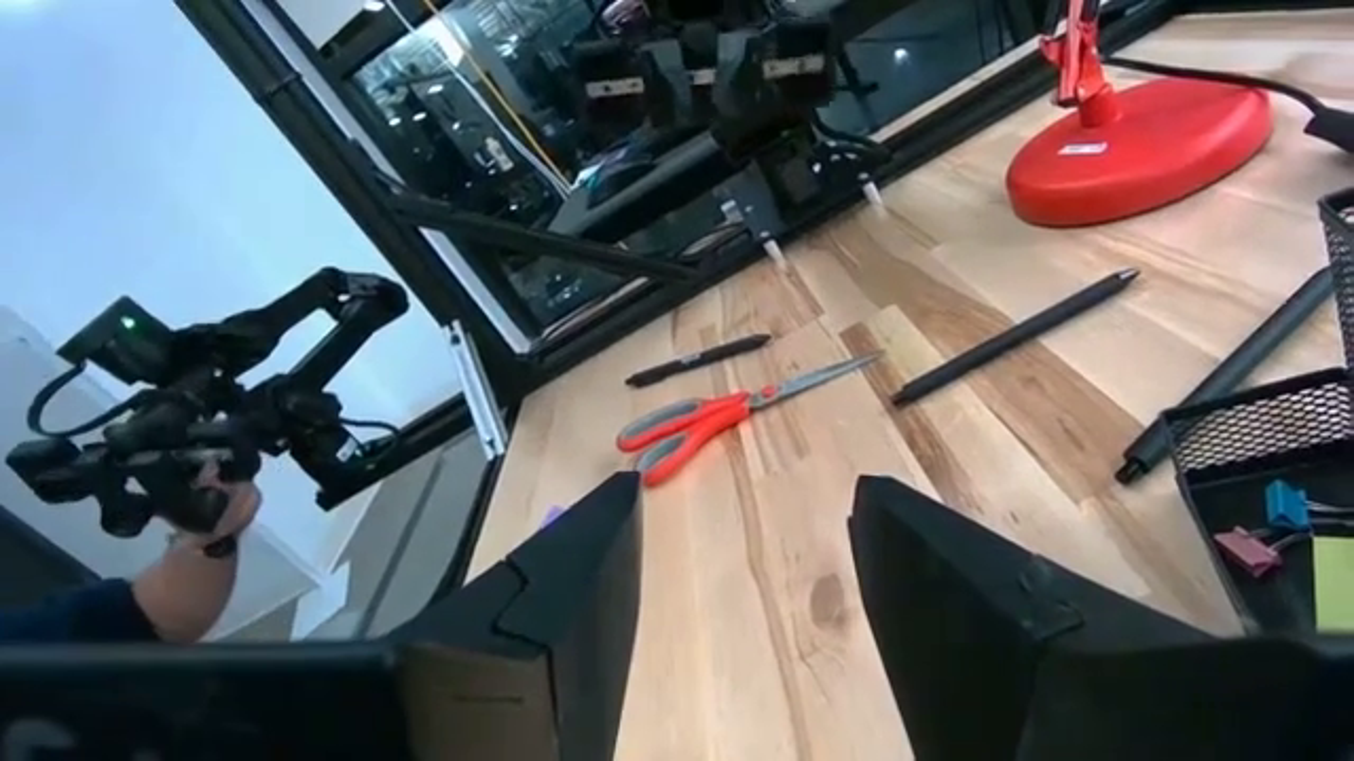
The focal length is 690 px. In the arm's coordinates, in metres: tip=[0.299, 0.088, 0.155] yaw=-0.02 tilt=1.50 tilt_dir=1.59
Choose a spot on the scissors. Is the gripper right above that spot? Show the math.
Scissors: at (728, 409)
Going straight down, the gripper lands: below the picture
Offset right in the picture ≈ -0.067 m
Offset up in the picture ≈ 0.327 m
Picture right, in the arm's axes = (cos(yaw), sin(yaw)) = (cos(-0.02), sin(-0.02)) = (1.000, -0.020)
Picture up, in the arm's axes = (-sin(yaw), cos(yaw)) = (0.020, 1.000)
Move = offset right · picture right + offset up · picture up = -0.067 · (1.000, -0.020) + 0.327 · (0.020, 1.000) = (-0.060, 0.328) m
New position = tip + move = (0.299, 0.088) + (-0.060, 0.328) = (0.239, 0.416) m
Length of the move = √((-0.060)² + 0.328²) = 0.333 m
Lined up (within 0.02 m)? 0.333 ≥ 0.02, so no
